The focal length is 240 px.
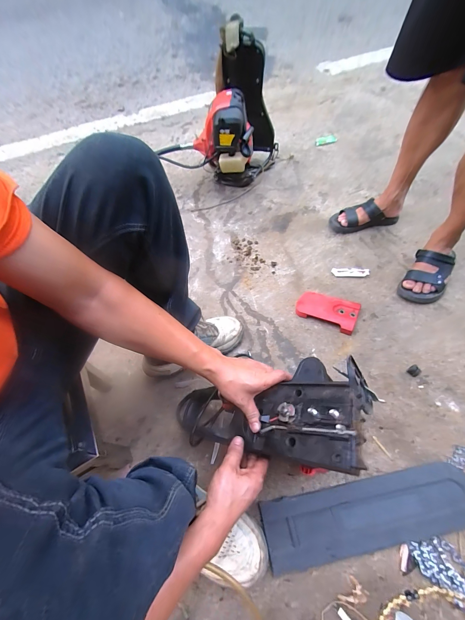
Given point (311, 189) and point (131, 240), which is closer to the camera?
point (131, 240)

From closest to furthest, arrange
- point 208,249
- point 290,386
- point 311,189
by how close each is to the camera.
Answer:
point 290,386
point 208,249
point 311,189

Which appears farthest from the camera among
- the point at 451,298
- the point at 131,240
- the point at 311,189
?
the point at 311,189

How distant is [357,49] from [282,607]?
111.37 inches

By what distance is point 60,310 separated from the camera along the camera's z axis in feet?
1.038

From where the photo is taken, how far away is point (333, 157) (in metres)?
1.140

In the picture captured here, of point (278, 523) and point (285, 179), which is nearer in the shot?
point (278, 523)

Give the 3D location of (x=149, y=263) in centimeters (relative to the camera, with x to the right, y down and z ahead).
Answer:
(-13.1, -7.3, 38.5)

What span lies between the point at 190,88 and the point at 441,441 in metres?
2.313

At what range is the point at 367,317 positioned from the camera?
0.699 m

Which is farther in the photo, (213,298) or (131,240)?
(213,298)

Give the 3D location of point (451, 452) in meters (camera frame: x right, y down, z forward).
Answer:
(0.450, 0.293, 0.502)

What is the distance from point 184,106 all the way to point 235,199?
100.1cm

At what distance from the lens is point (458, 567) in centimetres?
41.3

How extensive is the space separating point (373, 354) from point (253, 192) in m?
0.832

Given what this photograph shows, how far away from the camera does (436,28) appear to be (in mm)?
626

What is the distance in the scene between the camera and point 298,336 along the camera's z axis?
0.695 metres

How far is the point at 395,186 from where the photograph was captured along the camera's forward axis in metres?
0.817

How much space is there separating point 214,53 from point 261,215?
1.761 m

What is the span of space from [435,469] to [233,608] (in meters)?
0.446

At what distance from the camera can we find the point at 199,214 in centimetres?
104.6

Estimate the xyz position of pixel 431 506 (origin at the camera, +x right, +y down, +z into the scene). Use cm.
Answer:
(36.0, 35.5, 44.1)

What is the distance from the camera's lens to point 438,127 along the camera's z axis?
2.104ft
